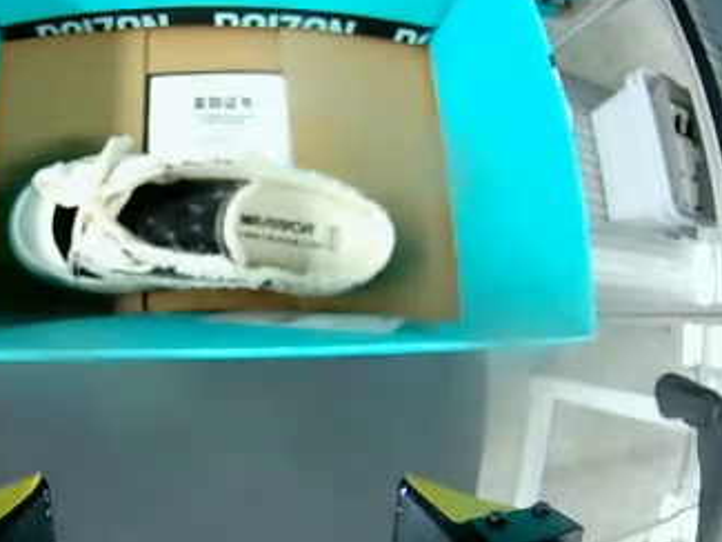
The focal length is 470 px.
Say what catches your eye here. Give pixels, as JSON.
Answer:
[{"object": "shoebox", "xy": [183, 329]}]

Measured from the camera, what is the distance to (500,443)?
0.558 m

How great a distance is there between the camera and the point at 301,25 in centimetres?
36.1

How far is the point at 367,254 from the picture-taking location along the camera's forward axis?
0.322 metres

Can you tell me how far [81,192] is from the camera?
24.1 centimetres

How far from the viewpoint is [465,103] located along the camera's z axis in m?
0.361

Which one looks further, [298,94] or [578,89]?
[578,89]

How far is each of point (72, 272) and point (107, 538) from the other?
0.719ft

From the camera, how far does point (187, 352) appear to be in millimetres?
179

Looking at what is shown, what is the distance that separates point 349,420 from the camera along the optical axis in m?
0.353

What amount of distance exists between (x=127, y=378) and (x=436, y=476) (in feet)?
0.872

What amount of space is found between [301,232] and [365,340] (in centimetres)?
13.4

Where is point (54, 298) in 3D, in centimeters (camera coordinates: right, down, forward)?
(-22.4, 1.7, 29.4)

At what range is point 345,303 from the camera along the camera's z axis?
35.9 cm

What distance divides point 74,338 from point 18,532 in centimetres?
15.2

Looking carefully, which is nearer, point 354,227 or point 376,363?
point 354,227

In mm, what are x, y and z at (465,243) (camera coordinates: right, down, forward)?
(86, -23, 379)

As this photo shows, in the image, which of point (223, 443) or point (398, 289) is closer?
point (223, 443)
